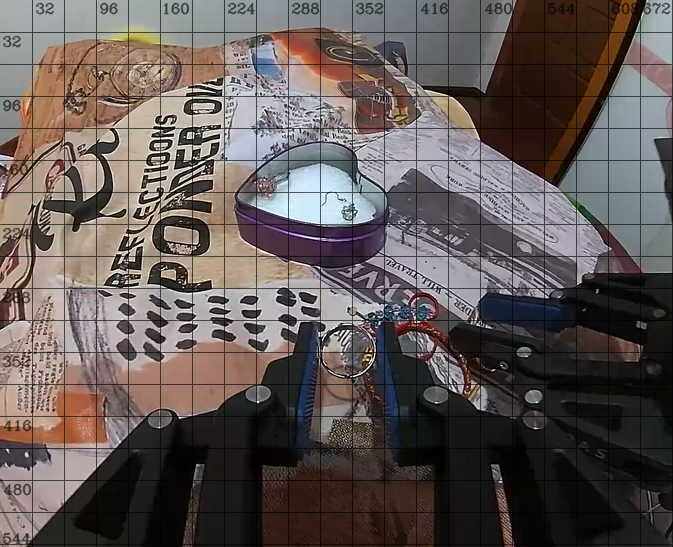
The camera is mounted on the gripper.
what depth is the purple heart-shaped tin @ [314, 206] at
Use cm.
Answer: 21.7 centimeters.
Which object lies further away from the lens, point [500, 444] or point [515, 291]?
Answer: Point [515, 291].
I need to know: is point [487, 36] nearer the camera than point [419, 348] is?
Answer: No.
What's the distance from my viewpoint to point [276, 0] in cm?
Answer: 97.2 centimeters.
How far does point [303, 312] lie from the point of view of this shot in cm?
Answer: 18.6 centimeters.
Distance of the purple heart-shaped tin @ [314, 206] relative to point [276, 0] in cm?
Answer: 132.9 centimeters.
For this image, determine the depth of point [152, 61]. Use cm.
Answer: 40.1 centimeters.
